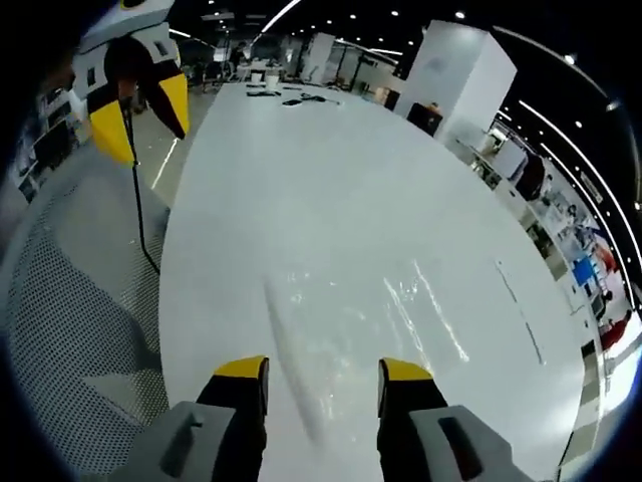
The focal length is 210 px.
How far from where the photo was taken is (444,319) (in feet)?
0.770

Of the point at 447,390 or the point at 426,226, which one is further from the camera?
the point at 426,226

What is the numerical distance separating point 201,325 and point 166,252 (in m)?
0.101

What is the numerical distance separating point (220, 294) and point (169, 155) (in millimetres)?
3072

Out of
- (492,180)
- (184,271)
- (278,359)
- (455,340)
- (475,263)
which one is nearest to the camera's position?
(278,359)

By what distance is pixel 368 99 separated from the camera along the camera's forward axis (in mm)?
1297

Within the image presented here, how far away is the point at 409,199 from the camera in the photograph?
1.280 feet

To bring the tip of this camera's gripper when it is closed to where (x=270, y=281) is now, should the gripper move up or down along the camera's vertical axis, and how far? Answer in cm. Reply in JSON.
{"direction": "up", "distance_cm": 3.2}

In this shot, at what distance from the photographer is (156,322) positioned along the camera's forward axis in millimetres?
169

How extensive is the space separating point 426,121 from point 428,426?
108.73 inches

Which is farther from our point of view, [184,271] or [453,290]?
[453,290]

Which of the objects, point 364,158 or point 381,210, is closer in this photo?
point 381,210

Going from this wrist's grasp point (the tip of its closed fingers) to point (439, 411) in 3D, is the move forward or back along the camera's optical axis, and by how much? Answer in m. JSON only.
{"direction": "back", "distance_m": 0.076}

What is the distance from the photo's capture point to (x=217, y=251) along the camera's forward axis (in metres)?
0.216

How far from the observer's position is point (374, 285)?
0.241 m

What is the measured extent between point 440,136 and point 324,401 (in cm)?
275.8

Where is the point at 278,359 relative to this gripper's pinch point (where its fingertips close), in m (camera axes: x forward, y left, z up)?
(0.040, 0.049, -0.033)

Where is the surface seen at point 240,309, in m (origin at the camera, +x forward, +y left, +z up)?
(0.186, 0.077, -0.048)

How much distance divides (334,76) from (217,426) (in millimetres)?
6797

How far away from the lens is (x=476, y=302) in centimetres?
26.9

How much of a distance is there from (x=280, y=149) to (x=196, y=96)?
5.841 m

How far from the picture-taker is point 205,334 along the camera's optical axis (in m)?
0.162

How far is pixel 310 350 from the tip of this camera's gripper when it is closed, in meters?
0.063

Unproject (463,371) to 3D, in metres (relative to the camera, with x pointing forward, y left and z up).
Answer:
(0.194, -0.177, -0.140)

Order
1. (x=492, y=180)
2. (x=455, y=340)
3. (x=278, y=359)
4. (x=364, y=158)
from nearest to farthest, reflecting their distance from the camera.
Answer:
(x=278, y=359) → (x=455, y=340) → (x=364, y=158) → (x=492, y=180)

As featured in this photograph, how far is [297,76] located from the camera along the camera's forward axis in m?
4.222

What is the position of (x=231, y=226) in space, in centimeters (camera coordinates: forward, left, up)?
(24.2, 11.1, 4.0)
